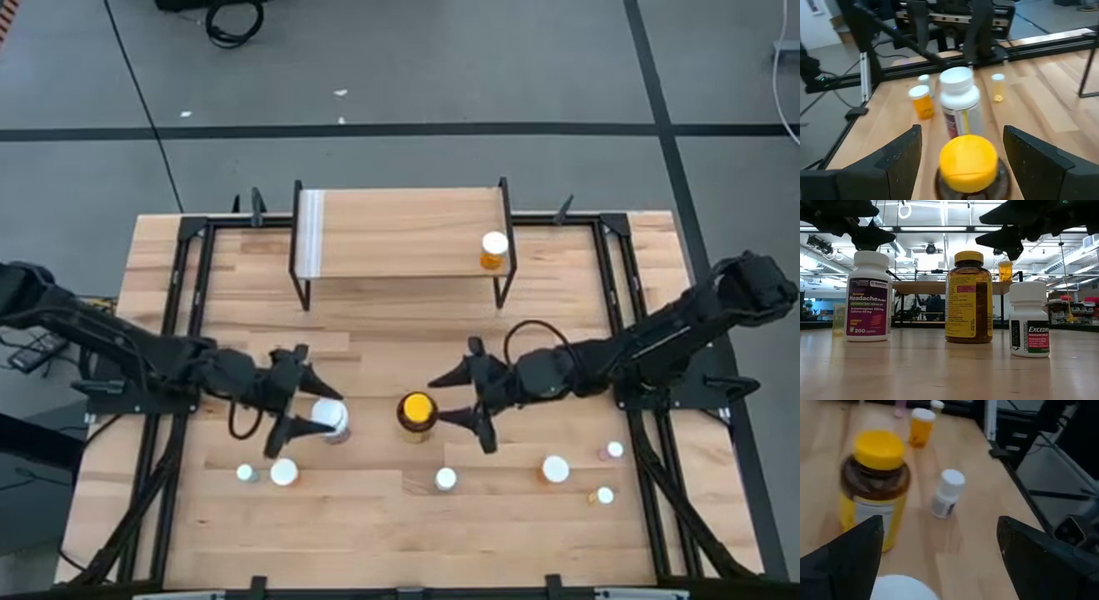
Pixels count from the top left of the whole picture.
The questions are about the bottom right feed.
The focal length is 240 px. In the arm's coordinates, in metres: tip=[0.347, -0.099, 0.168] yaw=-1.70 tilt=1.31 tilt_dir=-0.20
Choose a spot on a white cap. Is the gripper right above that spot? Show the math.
White cap: pixel (905, 597)
Spot straight below the gripper: (921, 586)
Gap right in the image ≈ -0.008 m
Gap up in the image ≈ -0.007 m
Image right, in the arm's axes = (cos(yaw), sin(yaw)) = (cos(-1.70), sin(-1.70)) = (-0.129, -0.992)
Image up, in the arm's axes = (-sin(yaw), cos(yaw)) = (0.992, -0.129)
Move = gap right * image right + gap up * image up = -0.008 * (-0.129, -0.992) + (-0.007) * (0.992, -0.129) = (-0.006, 0.009) m
New position = tip + move = (0.347, -0.099) + (-0.006, 0.009) = (0.341, -0.090) m
Distance to move = sqrt((-0.006)^2 + 0.009^2) = 0.011 m
Lined up (within 0.02 m)? 0.011 < 0.02, so yes
